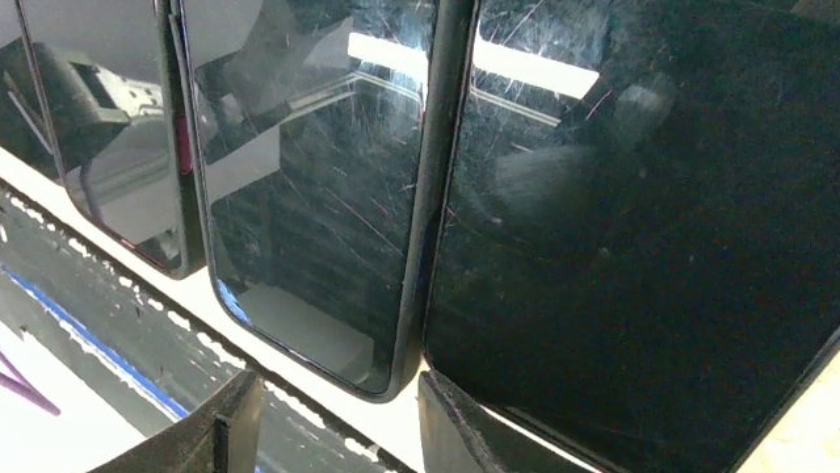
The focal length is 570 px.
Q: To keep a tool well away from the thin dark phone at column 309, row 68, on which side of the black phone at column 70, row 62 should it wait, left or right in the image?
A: left
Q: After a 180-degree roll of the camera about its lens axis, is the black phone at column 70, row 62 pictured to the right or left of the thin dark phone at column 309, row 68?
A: right
